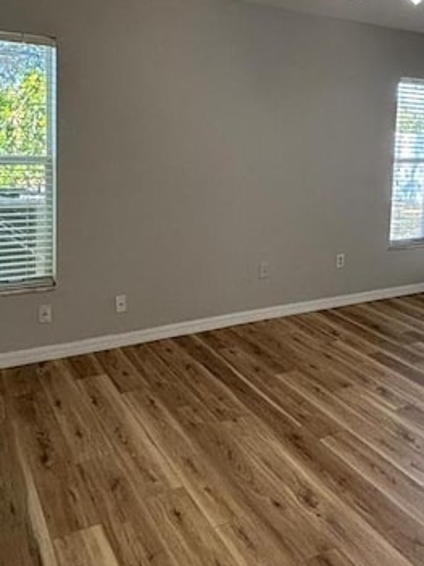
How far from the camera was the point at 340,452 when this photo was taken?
284 centimetres

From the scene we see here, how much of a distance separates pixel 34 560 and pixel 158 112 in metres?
2.70

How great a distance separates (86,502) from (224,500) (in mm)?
565

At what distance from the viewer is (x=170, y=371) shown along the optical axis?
12.4 feet

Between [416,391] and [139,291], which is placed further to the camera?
[139,291]

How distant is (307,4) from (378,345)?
2.67 metres

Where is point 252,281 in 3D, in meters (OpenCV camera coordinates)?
(0.36, -0.06, 4.61)

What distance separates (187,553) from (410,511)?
2.97 ft

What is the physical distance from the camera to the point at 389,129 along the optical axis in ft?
16.0

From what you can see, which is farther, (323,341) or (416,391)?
(323,341)

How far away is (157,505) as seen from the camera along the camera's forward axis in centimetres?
253

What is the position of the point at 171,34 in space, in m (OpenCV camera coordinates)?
(-0.27, -1.77, 3.79)

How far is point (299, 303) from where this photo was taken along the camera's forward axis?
4.88m

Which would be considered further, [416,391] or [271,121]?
[271,121]

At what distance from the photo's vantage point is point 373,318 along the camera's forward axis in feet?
15.6

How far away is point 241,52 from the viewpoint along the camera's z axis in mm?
4049

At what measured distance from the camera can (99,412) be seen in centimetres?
329

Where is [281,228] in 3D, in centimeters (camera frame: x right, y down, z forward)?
(60, -49, 461)

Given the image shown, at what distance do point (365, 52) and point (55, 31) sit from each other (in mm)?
2599

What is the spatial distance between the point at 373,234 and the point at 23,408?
3.24 meters

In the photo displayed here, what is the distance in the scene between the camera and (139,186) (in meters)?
3.96
